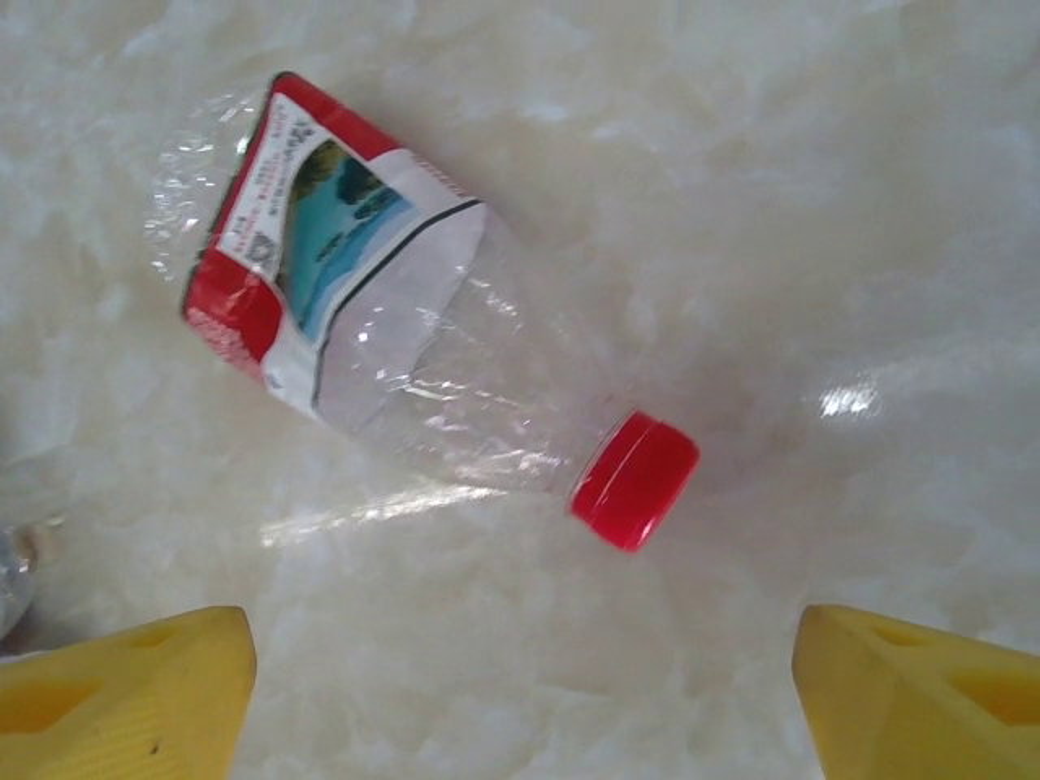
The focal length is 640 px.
1. Pick the item nearer the photo's left edge: the red cap @ <634, 478> or the lone bottle @ <424, 366>?
Options: the lone bottle | the red cap
the lone bottle
2. Which direction, right or left, would the red cap @ <634, 478> need to go to end up on the other side of the lone bottle @ <424, 366> as seen by the camera?
Options: left | right
left
